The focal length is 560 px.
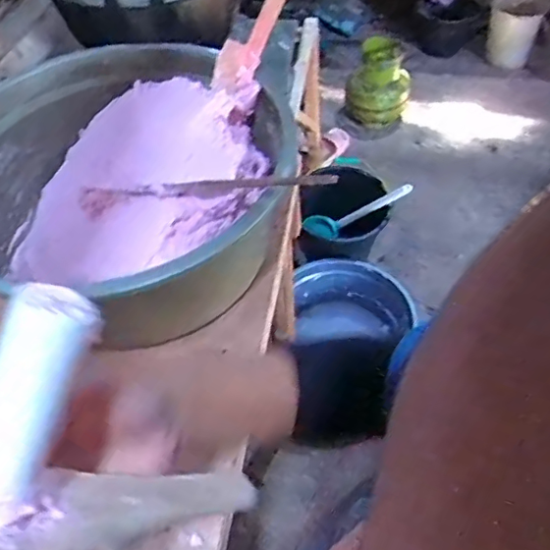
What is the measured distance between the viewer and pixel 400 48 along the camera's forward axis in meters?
1.876

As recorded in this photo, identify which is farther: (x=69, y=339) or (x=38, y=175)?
(x=38, y=175)

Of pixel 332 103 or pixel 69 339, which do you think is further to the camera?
pixel 332 103

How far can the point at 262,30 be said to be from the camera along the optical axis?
25.17 inches

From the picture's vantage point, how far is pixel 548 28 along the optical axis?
175.3 cm

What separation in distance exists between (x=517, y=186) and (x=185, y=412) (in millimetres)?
1314

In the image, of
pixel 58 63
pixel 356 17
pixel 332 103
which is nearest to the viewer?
pixel 58 63

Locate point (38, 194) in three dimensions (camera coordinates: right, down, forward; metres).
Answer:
(-0.323, -0.109, 0.770)

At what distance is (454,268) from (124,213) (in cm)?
122.1

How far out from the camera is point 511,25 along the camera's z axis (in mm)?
1733

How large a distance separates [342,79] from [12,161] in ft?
4.939

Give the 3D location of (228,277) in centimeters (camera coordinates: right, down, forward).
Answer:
(-5.7, 0.3, 68.7)

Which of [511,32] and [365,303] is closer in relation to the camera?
[365,303]

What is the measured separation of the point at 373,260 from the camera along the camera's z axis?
164.9 cm

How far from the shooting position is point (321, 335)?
159.4cm

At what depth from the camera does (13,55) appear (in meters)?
1.224

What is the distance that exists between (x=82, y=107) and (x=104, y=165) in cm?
18.8

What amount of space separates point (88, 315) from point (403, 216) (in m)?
1.522

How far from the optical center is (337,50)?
199.9 centimetres

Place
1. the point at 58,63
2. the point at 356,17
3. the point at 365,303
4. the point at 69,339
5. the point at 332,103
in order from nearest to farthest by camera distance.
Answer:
the point at 69,339, the point at 58,63, the point at 365,303, the point at 332,103, the point at 356,17

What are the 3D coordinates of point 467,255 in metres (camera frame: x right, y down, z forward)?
(0.550, -0.055, 1.605)

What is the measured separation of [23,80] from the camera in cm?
70.9

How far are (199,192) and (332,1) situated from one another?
192.0cm
